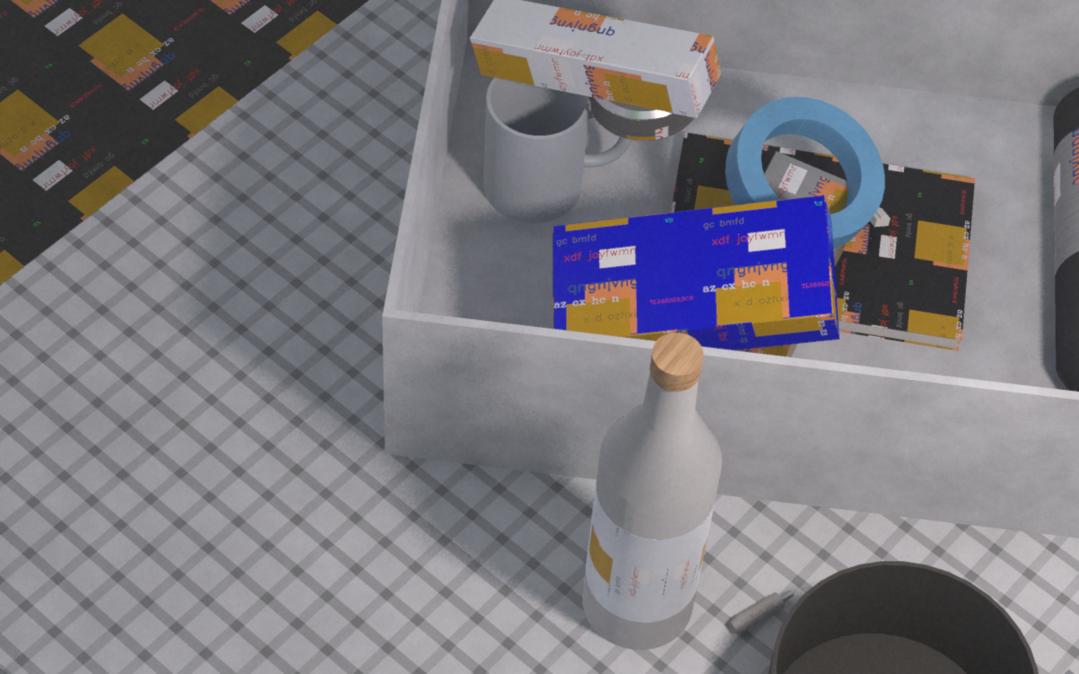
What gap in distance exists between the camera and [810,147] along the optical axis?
6.098 feet

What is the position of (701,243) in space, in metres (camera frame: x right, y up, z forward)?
(0.110, 0.063, 1.622)

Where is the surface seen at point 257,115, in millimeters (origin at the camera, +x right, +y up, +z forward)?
(-220, 173, 1857)

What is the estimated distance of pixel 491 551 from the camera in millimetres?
1646

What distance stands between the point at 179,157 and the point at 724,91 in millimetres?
430

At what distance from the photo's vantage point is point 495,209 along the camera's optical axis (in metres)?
1.81

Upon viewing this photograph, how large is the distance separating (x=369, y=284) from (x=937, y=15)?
48.1cm

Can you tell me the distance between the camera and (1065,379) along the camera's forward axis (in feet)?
5.58

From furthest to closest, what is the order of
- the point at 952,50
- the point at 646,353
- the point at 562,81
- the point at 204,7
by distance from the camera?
the point at 204,7 → the point at 952,50 → the point at 562,81 → the point at 646,353

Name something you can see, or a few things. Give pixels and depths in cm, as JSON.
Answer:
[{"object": "box", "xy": [597, 56], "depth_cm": 166.7}]

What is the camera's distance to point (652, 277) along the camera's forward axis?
161.9cm

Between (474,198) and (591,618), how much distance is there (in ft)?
1.22

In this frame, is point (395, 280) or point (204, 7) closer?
point (395, 280)

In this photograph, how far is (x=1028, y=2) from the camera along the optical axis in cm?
180.2

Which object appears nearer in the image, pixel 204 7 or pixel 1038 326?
pixel 1038 326

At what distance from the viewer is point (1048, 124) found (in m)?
1.88

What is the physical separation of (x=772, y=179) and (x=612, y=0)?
0.23m

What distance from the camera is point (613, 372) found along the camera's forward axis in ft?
5.15
